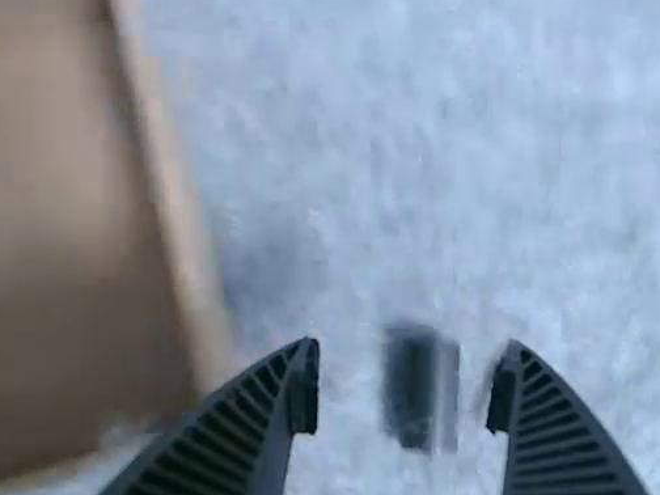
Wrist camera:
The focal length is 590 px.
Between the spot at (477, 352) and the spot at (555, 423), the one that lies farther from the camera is the spot at (477, 352).
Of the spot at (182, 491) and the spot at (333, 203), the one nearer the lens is the spot at (182, 491).
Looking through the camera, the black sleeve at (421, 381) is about 19.0 cm away.
